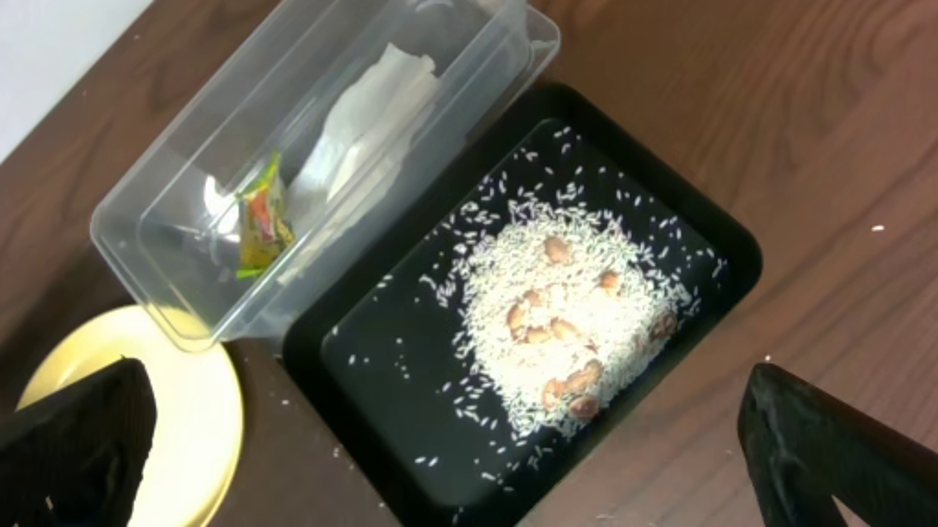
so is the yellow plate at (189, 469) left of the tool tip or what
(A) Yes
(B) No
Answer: A
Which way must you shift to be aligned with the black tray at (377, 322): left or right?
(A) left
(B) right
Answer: A
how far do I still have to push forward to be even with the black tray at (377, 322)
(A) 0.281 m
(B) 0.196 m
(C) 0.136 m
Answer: A
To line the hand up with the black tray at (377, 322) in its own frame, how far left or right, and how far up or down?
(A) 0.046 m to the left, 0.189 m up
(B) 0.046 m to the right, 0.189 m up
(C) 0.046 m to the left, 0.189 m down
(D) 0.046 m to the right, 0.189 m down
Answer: C
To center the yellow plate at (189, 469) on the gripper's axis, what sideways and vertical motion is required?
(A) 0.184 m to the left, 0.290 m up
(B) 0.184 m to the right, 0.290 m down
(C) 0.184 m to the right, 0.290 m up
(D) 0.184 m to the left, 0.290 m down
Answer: D
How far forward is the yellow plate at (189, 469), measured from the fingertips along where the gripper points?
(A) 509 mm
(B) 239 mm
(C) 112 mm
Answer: B
